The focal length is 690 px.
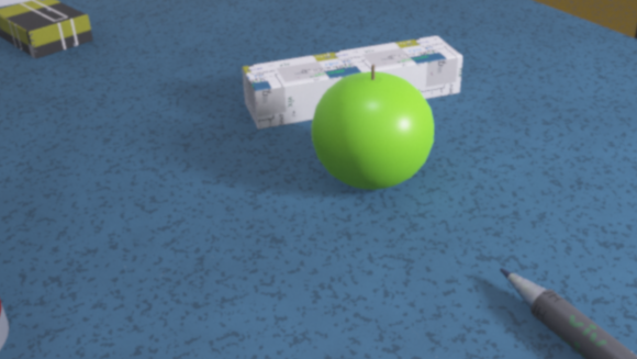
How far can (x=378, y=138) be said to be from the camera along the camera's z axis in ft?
1.417

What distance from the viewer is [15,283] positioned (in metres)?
0.411

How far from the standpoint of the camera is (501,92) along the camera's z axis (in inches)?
23.44

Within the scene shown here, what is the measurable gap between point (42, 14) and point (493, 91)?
457mm

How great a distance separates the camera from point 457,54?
0.579 metres

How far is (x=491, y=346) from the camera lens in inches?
14.26

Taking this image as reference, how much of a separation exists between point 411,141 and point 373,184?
0.039 m

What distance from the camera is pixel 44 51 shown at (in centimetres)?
68.3

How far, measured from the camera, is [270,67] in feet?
1.862

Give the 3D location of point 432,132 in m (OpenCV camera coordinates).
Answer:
(0.075, -0.031, 0.457)

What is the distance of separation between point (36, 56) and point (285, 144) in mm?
307

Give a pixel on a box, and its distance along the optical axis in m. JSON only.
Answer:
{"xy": [311, 76], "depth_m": 0.552}

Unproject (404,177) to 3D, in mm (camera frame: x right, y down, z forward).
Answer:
(57, -2, 456)

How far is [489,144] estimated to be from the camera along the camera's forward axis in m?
0.526
